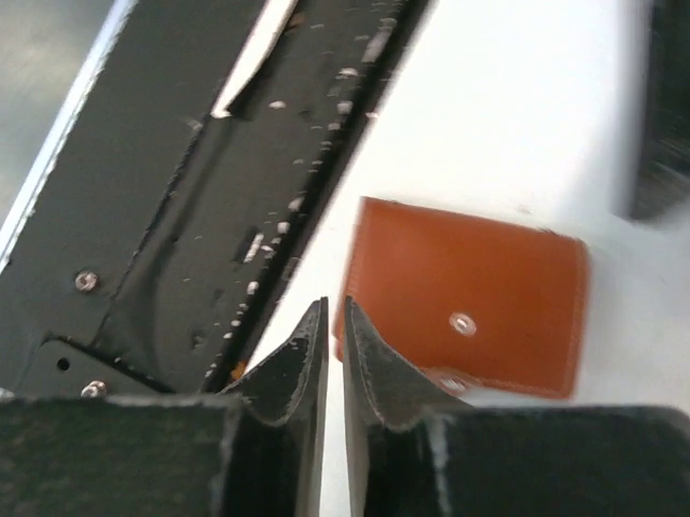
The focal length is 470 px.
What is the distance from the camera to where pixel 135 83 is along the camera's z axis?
0.228m

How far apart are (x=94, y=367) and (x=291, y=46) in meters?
0.187

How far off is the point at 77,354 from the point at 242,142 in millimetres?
133

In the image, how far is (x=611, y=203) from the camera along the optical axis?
0.756 feet

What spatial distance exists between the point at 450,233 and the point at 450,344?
48mm

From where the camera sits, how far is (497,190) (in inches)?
9.11

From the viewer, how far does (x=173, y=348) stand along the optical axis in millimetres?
230

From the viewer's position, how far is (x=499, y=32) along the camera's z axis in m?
0.232

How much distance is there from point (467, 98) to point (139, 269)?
18.4 cm

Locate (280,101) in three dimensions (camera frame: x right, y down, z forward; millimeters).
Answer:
(-32, -78, 230)

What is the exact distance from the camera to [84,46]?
0.752 feet

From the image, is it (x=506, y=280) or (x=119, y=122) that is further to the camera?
(x=119, y=122)

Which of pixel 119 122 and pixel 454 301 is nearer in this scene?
pixel 454 301

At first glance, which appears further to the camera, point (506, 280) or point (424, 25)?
point (424, 25)

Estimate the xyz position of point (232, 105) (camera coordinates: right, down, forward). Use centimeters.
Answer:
(-5.6, -7.6, 22.9)

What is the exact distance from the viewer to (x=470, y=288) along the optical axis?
20.2cm

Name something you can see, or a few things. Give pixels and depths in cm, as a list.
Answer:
- card holder (466, 301): 20.2 cm

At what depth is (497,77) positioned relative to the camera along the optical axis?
0.761 ft
